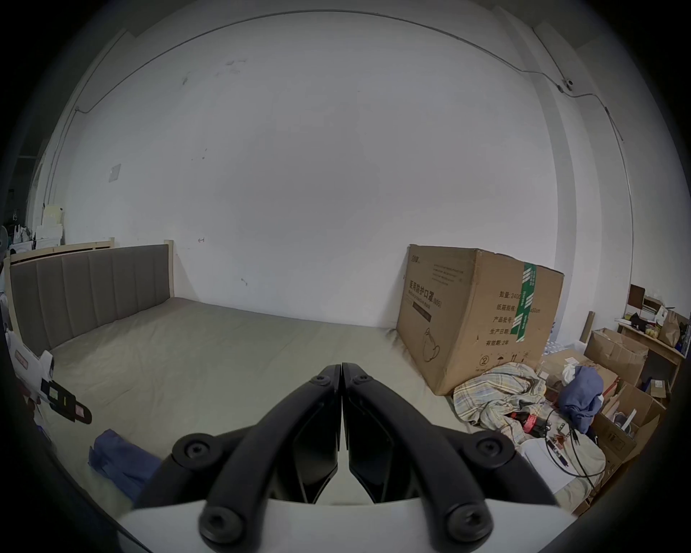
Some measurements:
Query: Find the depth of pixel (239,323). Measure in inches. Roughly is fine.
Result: roughly 36 inches
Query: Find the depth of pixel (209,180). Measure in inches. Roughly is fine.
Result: roughly 39 inches
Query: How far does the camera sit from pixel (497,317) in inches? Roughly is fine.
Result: roughly 21 inches
